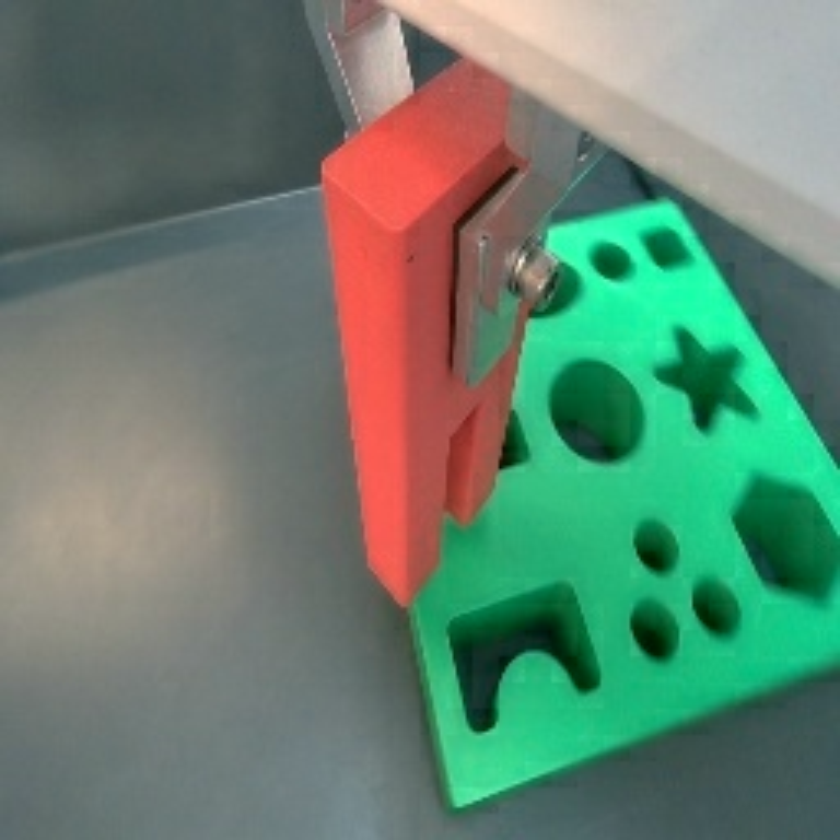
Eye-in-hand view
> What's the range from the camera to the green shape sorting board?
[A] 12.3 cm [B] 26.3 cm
[B] 26.3 cm
